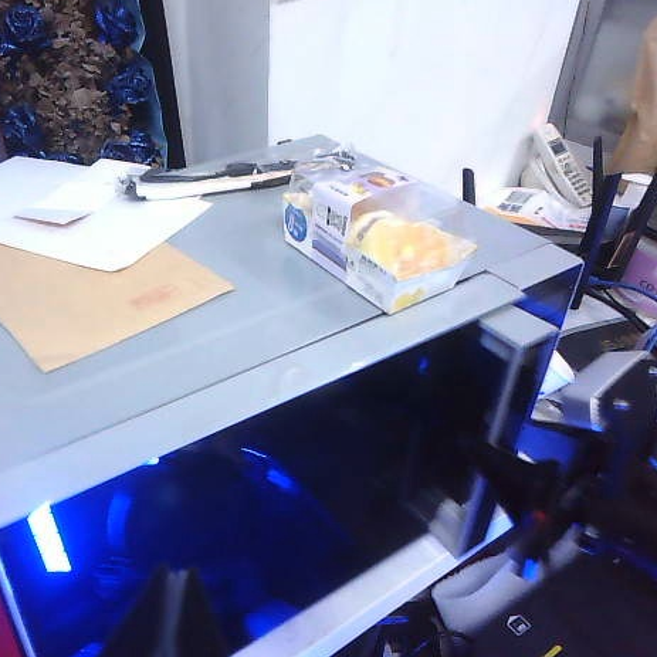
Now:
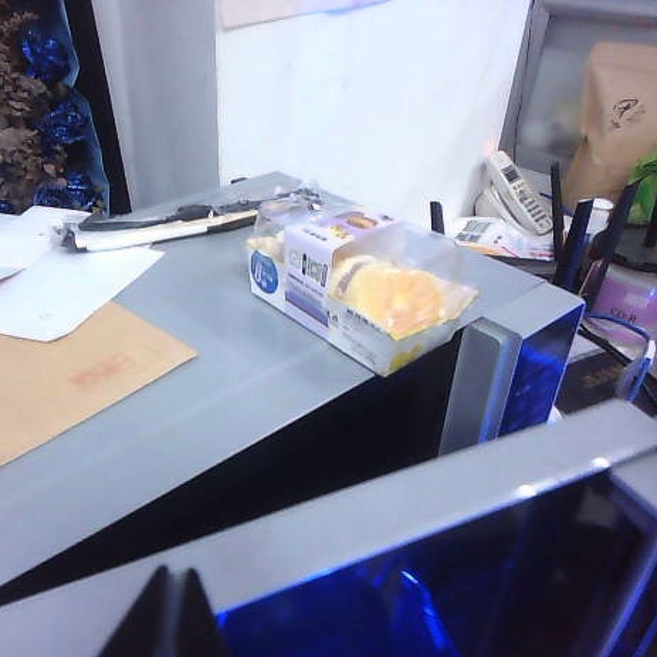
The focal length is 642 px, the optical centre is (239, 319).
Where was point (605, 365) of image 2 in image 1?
[625, 332]
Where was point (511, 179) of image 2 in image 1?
[557, 152]
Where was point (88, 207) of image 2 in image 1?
[148, 162]
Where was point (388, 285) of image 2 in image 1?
[397, 236]
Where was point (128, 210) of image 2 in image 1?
[183, 166]
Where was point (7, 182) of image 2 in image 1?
[79, 137]
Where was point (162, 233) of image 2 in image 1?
[211, 186]
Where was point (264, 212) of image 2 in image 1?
[299, 170]
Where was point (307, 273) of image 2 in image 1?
[330, 224]
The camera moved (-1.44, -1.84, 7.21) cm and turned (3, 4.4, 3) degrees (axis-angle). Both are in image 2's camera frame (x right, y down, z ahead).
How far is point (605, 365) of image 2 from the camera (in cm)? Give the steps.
Match in image 1: (625, 332)
Lens distortion: small
Without the rotation = (625, 332) rotated by (-3, -4.4, -3) degrees = (562, 346)
Disparity in x = 562 − 605 = -43 px
Pixels from centre = 562 − 239 = 323 px
Depth = (focal length × move right − pixels from centre × move ahead) ÷ disparity = (642 × (-1.44) − 323 × 7.21) ÷ (-43) = (-924.48 − 2328.83) ÷ (-43) = -3253.31 ÷ (-43) = 75.7 cm
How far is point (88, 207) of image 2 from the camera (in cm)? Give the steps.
Match in image 1: (148, 162)
Lens distortion: small
Without the rotation = (148, 162) rotated by (-3, -4.4, -3) degrees = (91, 201)
Disparity in y = 201 − 207 = -6 px, too small to triangulate
Depth ≈ 68.5 cm
